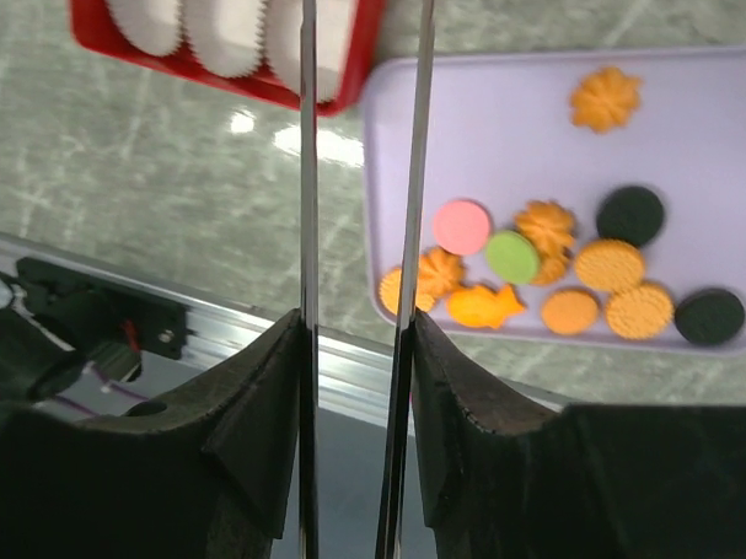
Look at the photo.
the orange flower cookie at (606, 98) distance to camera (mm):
317
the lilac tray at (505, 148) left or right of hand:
right
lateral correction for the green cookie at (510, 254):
right
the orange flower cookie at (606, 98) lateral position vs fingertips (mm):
158 right
